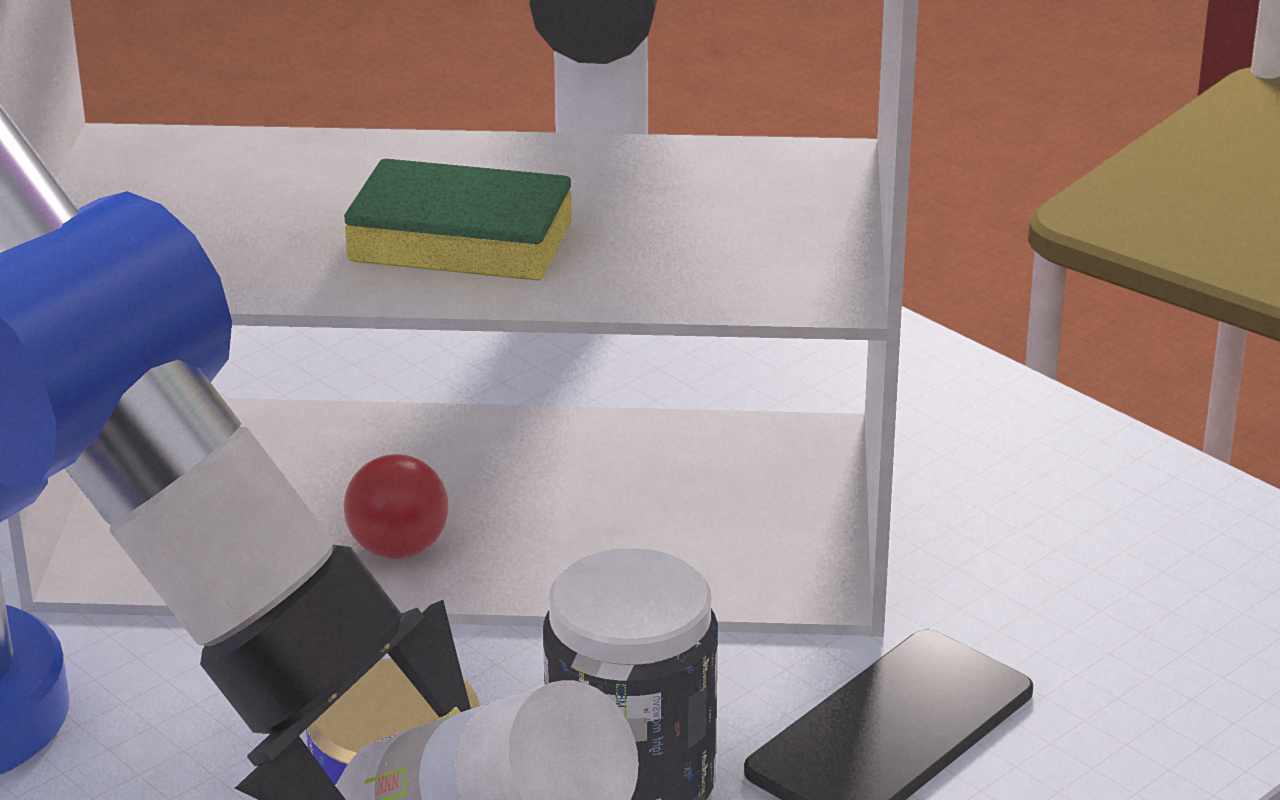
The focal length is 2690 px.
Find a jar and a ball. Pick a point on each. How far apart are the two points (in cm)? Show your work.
Jar: pixel (643, 659), depth ~ 122.8 cm
Ball: pixel (396, 506), depth ~ 142.9 cm
Offset in the image plane ~ 14.5 cm
Depth offset = 142.9 - 122.8 = 20.1 cm
Straight-line distance = sqrt(offset in the image plane**2 + depth offset**2) = sqrt(14.5**2 + 20.1**2) = 24.8 cm
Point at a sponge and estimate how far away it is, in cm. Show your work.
Pixel: (459, 219)
Edges: (348, 208), (566, 229)
Size in pixels = sqrt((566 - 348)**2 + (229 - 208)**2) = 219 px
Real size ~ 11.2 cm
Depth = focal length * real size / size in pixels = 2690 * 11.2 / 219 = 137.6 cm
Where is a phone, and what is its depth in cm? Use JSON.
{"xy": [891, 724], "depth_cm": 133.9}
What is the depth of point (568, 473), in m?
1.54
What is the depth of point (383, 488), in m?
1.43
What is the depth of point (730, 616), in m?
1.42
